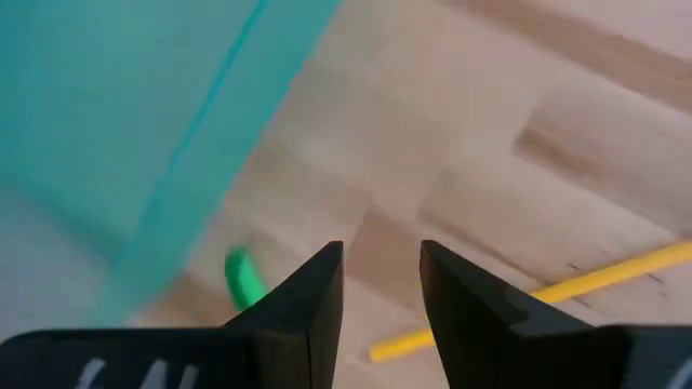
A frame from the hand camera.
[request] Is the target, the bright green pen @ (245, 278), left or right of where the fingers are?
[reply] left
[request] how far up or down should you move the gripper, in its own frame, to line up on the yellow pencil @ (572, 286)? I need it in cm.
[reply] 4.0cm down
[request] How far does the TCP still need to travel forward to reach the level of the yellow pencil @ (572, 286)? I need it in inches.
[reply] 1.6in
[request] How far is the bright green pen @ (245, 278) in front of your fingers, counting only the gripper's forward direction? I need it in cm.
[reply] 6.3cm
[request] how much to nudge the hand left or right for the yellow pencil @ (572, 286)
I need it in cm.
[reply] 9.0cm to the right
